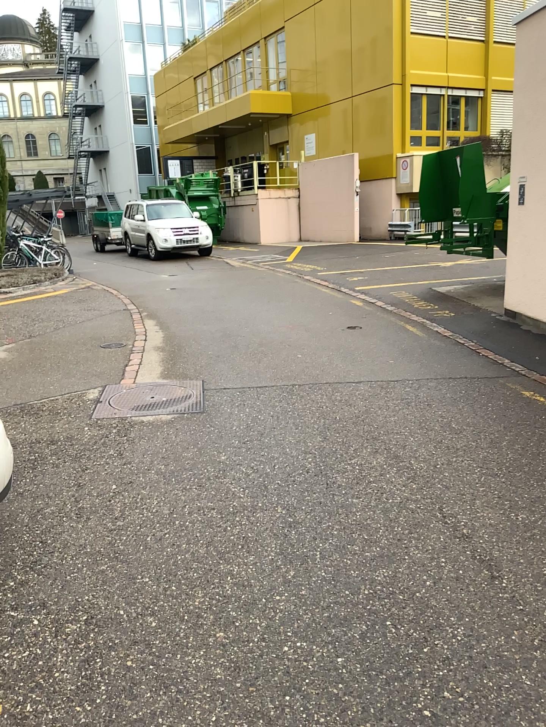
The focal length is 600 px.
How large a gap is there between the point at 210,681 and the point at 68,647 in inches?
21.9

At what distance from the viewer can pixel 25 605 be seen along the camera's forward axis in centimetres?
241

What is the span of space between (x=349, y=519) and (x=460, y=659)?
98cm

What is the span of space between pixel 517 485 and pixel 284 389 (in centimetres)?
205

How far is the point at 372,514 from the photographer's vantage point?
3059mm

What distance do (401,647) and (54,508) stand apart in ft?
6.21

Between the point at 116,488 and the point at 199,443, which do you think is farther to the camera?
the point at 199,443

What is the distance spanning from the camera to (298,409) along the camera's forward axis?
4.49 metres

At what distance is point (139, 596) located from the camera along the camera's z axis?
96.7 inches

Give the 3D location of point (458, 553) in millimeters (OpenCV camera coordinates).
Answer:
(832, 887, 2701)

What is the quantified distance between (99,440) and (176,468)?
0.73 meters

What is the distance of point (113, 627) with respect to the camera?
7.46 feet

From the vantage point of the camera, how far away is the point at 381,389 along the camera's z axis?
488 cm

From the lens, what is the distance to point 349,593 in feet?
8.02

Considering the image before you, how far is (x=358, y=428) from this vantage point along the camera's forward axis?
163 inches

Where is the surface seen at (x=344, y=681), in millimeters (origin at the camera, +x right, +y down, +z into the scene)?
(240, 1086, 2010)

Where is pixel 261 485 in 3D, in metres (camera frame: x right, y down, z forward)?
(-0.06, 0.73, 3.38)

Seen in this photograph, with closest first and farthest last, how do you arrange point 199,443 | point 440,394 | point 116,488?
point 116,488, point 199,443, point 440,394

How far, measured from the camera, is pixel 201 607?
2.38 meters

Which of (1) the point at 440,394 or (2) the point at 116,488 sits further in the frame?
(1) the point at 440,394

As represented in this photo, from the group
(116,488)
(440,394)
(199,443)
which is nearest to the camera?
(116,488)

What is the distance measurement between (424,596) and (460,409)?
2332 millimetres
